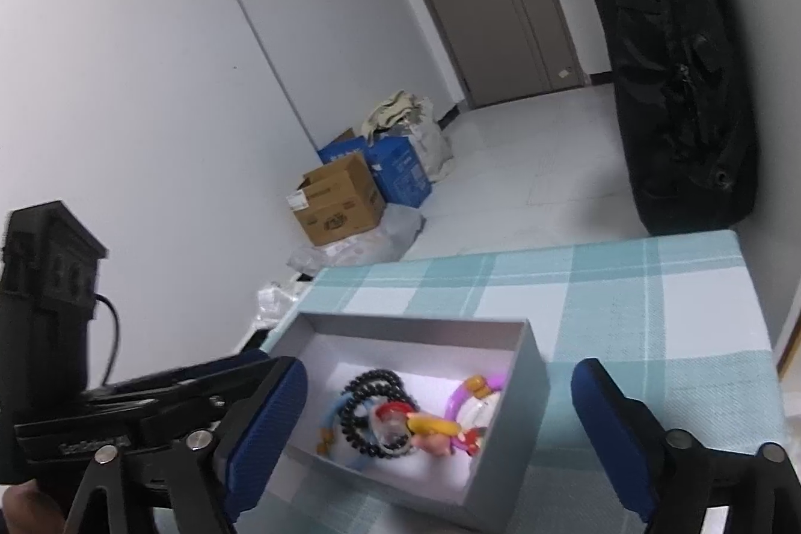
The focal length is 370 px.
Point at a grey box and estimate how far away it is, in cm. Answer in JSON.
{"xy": [433, 352], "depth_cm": 22.8}
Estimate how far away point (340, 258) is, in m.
1.153
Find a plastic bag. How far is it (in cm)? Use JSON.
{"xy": [383, 244], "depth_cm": 118.2}
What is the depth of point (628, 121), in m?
0.378
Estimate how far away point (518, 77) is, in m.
2.239
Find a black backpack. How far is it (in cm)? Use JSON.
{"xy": [684, 103], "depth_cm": 29.0}
